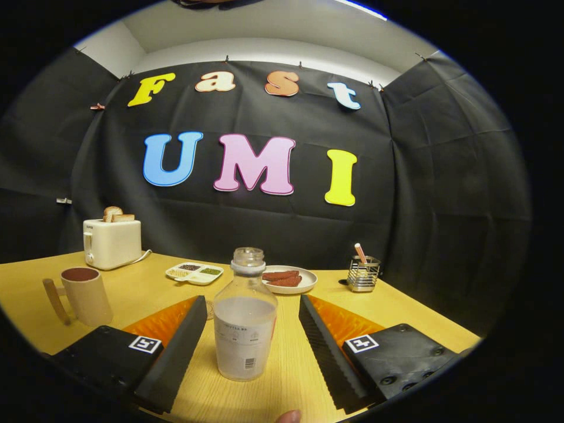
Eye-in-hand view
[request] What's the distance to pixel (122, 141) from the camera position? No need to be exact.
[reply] Roughly 73 centimetres.
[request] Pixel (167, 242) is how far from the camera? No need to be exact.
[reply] I'd say 74 centimetres.
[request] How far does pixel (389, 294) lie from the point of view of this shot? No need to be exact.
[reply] About 43 centimetres.
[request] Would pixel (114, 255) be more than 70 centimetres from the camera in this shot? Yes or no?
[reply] no
